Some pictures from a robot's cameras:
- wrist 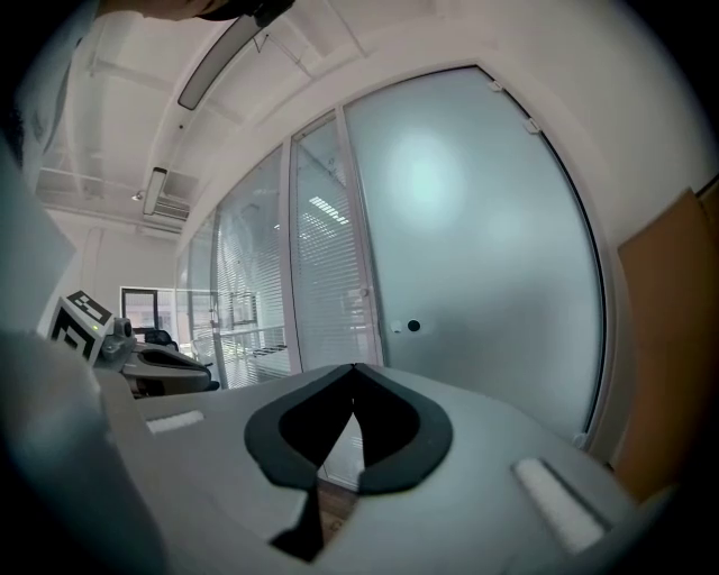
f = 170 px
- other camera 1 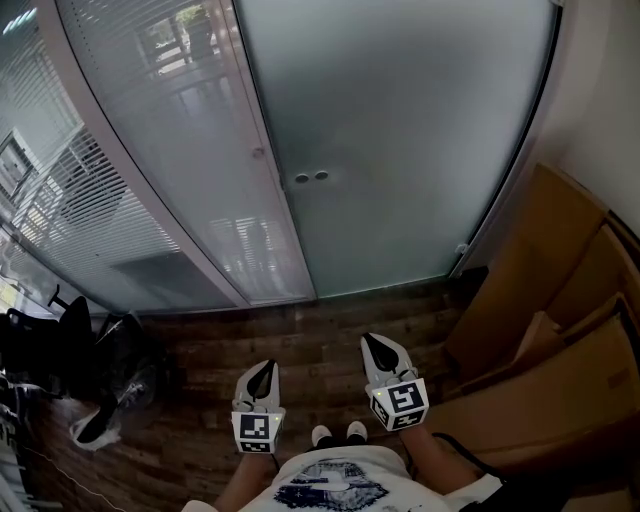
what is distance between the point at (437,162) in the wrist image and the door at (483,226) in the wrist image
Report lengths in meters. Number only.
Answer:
0.308
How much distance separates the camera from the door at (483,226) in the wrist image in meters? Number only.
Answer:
0.469
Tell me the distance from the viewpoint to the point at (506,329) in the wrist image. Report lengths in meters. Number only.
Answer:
0.422
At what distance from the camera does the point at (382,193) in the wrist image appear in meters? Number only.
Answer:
0.635
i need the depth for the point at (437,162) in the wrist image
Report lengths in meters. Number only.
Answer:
0.538
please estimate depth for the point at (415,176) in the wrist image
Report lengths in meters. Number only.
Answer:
0.577
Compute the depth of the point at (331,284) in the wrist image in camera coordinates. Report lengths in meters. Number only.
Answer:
0.698
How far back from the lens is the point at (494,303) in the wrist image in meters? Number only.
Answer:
0.445
